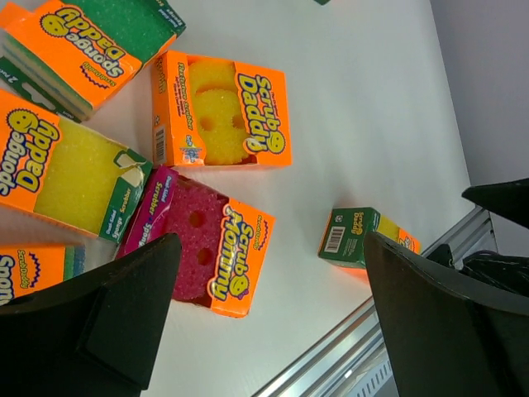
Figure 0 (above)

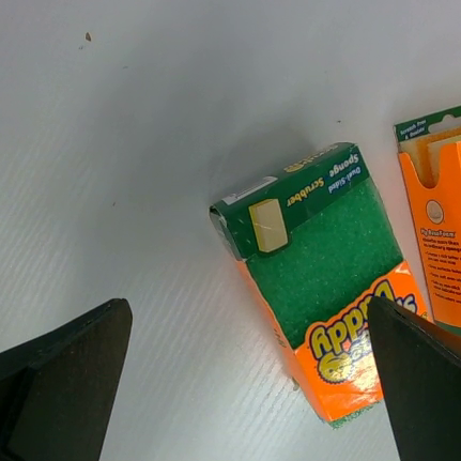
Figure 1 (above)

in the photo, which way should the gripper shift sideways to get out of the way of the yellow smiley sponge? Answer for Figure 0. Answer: right
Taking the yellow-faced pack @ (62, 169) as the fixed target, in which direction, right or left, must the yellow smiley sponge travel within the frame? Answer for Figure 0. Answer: left
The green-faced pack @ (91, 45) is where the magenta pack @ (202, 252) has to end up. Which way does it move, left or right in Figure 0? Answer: left
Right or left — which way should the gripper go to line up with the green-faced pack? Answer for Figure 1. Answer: right
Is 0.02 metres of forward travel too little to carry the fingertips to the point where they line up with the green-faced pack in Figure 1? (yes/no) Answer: yes
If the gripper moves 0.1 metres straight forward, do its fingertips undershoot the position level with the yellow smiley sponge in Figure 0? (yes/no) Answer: yes
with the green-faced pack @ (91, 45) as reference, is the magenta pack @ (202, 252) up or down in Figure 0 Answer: down
